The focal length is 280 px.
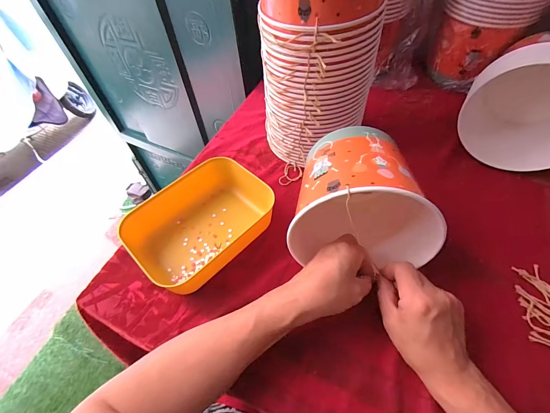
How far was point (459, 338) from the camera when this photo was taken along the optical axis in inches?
10.97

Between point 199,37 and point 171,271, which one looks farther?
point 199,37

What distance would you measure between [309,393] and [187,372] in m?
0.133

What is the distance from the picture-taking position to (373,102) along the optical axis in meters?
0.585

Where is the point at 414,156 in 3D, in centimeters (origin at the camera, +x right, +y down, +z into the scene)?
(25.1, -9.0, 50.2)

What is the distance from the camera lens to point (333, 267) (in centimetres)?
29.3

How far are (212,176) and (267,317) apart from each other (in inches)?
10.02

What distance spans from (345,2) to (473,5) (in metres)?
0.353

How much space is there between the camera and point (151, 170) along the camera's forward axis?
1.371 metres

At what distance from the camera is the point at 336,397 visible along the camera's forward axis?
11.62 inches

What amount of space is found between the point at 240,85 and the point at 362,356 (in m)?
0.588

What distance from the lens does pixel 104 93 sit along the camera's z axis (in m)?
1.039

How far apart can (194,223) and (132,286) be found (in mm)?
119

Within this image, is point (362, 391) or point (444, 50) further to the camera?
point (444, 50)

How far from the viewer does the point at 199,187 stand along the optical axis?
1.464 feet

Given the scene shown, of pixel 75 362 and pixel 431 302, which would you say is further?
pixel 75 362

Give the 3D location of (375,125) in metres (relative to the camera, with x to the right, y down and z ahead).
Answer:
(0.198, -0.160, 0.549)

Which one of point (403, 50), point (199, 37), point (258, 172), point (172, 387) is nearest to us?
point (172, 387)

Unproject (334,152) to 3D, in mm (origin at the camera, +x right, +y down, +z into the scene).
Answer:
(68, -63, 323)

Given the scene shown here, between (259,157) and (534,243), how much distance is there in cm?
42.9

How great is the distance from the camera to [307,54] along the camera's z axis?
334 mm

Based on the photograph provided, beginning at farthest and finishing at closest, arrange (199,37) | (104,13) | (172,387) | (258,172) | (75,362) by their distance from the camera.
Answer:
(75,362) → (104,13) → (199,37) → (258,172) → (172,387)

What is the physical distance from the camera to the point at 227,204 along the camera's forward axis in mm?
449
